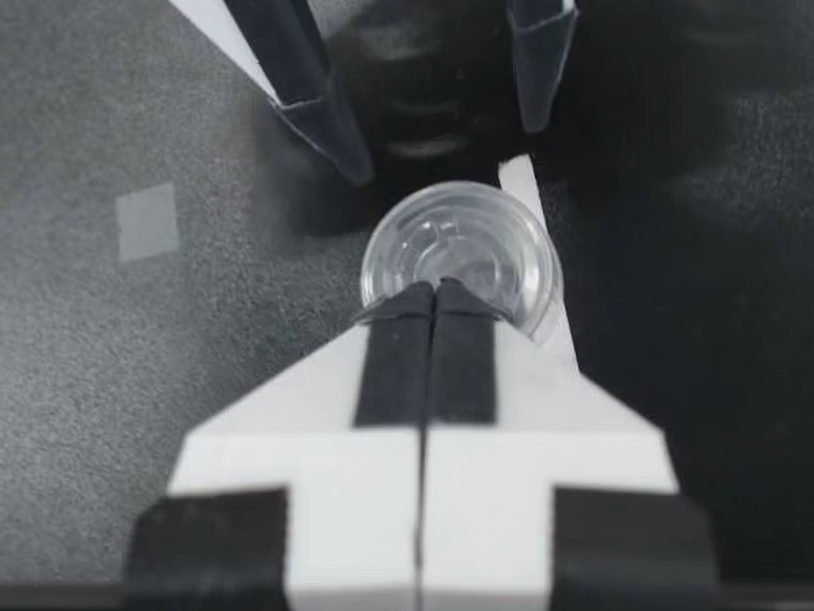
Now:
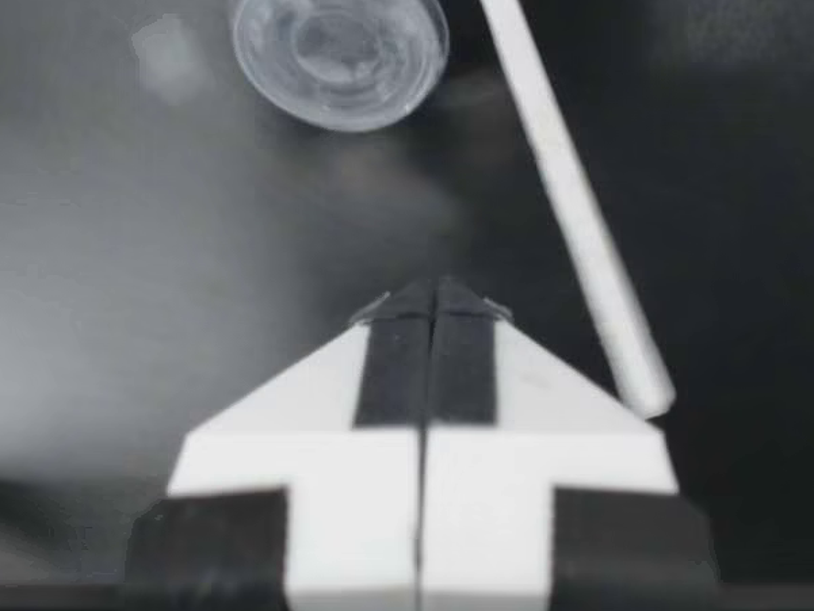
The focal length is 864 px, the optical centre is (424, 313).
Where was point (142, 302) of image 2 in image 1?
[53, 496]
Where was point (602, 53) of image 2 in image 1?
[643, 326]
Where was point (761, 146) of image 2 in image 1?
[812, 474]
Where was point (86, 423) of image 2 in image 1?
out of view
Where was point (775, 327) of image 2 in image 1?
out of view
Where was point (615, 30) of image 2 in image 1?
[661, 304]
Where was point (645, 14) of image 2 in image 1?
[697, 293]
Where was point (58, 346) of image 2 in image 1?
out of view
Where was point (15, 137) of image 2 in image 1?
out of view
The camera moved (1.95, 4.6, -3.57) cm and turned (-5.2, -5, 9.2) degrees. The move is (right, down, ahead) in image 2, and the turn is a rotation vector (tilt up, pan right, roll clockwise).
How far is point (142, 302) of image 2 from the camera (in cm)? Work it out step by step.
In image 1: (53, 496)
Lens distortion: small
Corrected for the turn = (53, 496) rotated by (5.2, 5, -9.2) degrees = (170, 459)
Parallax in y = 459 - 302 = 157 px
Pixels from centre = 459 - 313 = 146 px
Depth = (focal length * move down - pixels from centre * move ahead) / parallax = (864 * 4.6 - 146 * (-3.57)) / 157 = (3974.4 - (-521.22)) / 157 = 4495.62 / 157 = 28.6 cm
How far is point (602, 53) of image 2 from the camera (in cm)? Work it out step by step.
In image 1: (643, 326)
Lens distortion: small
Corrected for the turn = (643, 326) rotated by (5.2, 5, -9.2) degrees = (719, 205)
Parallax in y = 205 - 53 = 152 px
Pixels from centre = 205 - 313 = -108 px
Depth = (focal length * move down - pixels from centre * move ahead) / parallax = (864 * 4.6 - (-108) * (-3.57)) / 152 = (3974.4 - 385.56) / 152 = 3588.84 / 152 = 23.6 cm
